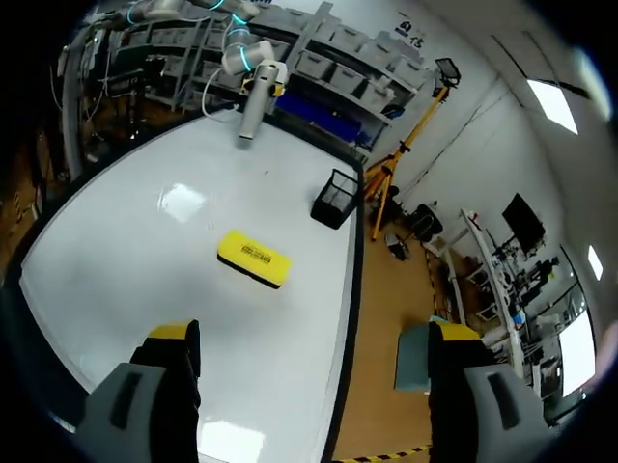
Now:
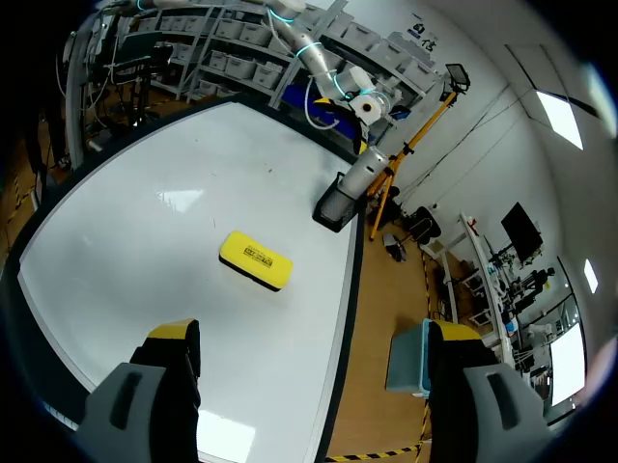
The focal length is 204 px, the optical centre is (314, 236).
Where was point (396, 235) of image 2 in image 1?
[398, 234]
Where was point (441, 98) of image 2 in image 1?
[434, 94]
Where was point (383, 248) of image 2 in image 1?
[386, 248]
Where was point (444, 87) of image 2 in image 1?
[436, 83]
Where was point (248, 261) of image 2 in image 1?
[247, 259]
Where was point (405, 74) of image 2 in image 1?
[395, 73]
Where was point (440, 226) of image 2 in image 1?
[442, 222]
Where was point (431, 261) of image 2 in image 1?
[434, 259]
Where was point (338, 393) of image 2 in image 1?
[344, 391]
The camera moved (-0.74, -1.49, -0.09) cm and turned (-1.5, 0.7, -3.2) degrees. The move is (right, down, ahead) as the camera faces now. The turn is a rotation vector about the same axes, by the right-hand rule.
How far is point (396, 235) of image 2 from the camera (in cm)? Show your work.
Match in image 1: (398, 234)
Lens distortion: small
Without the rotation = (398, 234) rotated by (1.5, -0.7, 3.2) degrees = (395, 233)
Parallax in y = 233 - 235 = -2 px, too small to triangulate
Depth: about 229.9 cm
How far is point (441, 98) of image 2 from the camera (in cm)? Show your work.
Match in image 1: (434, 94)
Lens distortion: too large to triangulate
Depth: about 152.2 cm
